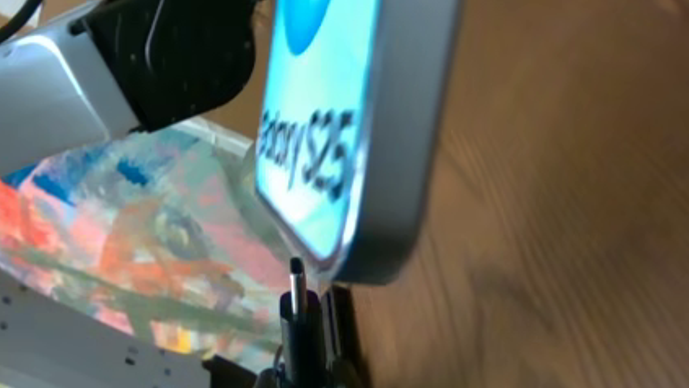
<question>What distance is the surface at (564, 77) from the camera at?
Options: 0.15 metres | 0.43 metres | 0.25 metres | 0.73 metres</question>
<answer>0.43 metres</answer>
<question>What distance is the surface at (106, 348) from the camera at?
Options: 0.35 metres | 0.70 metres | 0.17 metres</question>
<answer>0.35 metres</answer>
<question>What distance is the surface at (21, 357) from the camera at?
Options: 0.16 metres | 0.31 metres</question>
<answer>0.31 metres</answer>
